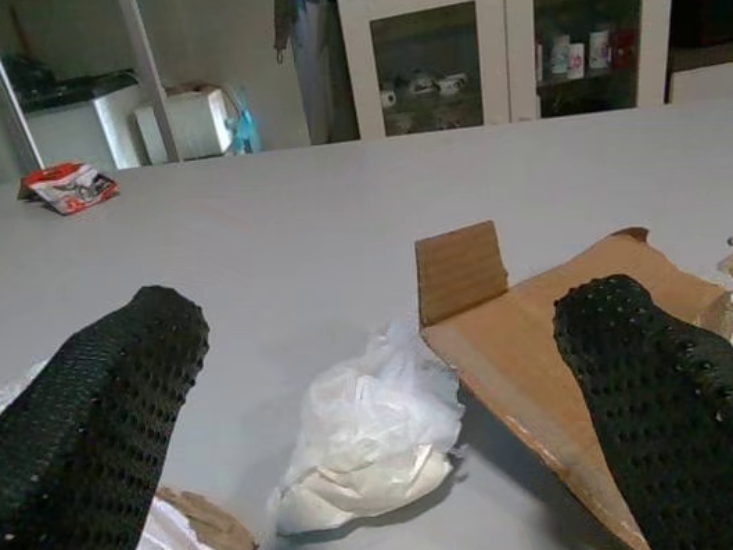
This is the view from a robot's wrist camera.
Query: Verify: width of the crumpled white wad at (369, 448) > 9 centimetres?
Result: Nope
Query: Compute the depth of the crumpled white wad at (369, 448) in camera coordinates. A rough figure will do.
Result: The camera is 16 centimetres from the crumpled white wad at (369, 448).
